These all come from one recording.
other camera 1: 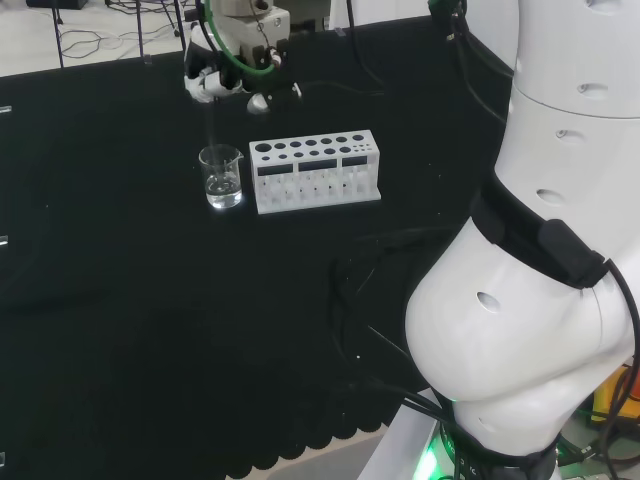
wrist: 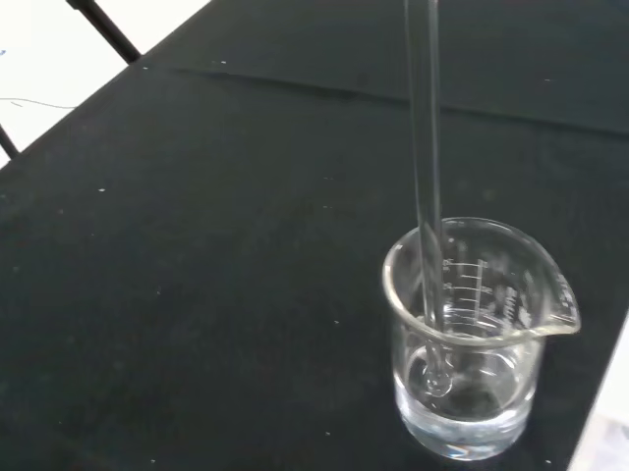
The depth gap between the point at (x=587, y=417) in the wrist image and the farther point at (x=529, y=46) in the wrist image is 246 mm.
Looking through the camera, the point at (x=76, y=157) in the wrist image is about 502 mm away.
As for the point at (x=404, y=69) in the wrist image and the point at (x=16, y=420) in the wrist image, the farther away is the point at (x=404, y=69) in the wrist image.
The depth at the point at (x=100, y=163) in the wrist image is 492 mm.
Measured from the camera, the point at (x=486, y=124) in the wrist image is 468 mm away.
